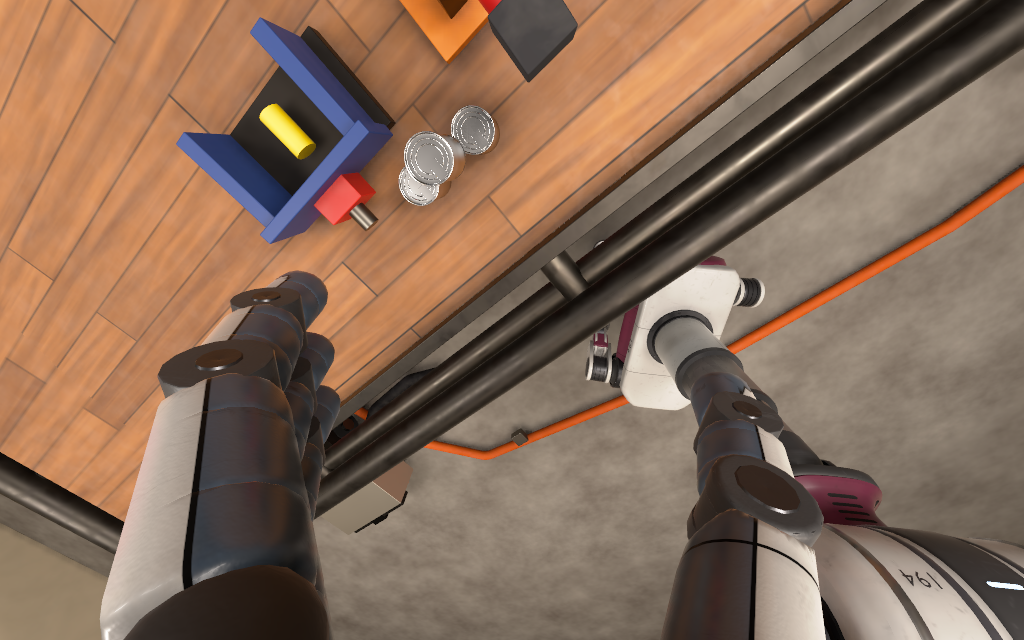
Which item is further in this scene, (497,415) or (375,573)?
(375,573)

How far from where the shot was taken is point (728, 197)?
0.65m

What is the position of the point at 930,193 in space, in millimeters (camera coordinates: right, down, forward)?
(1644, -497, 1412)

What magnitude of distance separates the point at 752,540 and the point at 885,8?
6.402 feet

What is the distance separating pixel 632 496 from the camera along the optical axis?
2202 millimetres

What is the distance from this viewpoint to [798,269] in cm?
156.5

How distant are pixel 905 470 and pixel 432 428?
2.70 meters

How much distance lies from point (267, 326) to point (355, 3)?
0.66 meters

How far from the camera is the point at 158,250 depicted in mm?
698

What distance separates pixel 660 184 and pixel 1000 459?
246.5cm

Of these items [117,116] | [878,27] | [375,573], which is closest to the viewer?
[117,116]

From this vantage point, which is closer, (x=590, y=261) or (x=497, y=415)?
(x=590, y=261)

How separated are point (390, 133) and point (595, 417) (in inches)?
68.88

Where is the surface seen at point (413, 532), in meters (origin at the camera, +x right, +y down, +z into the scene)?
(-0.673, 1.452, 2.457)

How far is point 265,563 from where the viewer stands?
0.04m

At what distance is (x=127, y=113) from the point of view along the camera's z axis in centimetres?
59.8

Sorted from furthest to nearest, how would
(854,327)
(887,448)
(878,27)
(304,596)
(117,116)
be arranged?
(887,448), (854,327), (878,27), (117,116), (304,596)

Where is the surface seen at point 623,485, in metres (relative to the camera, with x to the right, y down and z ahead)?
(0.672, 0.997, 2.167)

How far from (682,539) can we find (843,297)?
1.74m

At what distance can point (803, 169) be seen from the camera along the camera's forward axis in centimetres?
60.6

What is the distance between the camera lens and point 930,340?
1.67 m

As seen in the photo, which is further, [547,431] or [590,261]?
[547,431]

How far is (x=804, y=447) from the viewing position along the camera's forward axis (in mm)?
630
